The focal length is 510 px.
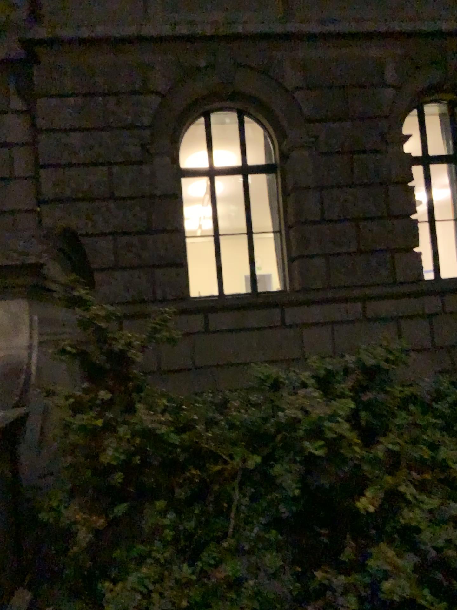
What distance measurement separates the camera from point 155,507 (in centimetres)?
185

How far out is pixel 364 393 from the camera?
1635 mm

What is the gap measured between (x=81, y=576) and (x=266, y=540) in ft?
4.01

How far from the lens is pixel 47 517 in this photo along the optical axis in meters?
2.04

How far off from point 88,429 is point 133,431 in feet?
0.50

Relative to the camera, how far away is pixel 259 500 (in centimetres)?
189

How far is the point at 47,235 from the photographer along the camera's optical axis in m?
3.48

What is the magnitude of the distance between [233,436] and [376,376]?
0.63m

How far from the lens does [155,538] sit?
1864 mm

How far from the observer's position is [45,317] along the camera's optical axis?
12.3ft

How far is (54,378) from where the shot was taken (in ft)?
12.8

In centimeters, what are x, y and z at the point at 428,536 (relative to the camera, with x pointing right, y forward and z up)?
(48, 122, -57)

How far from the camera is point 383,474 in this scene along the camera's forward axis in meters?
1.44

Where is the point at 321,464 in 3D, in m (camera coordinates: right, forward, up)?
(0.25, 1.35, -0.44)

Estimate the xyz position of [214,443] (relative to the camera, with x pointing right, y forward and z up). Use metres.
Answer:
(-0.05, 1.91, -0.54)
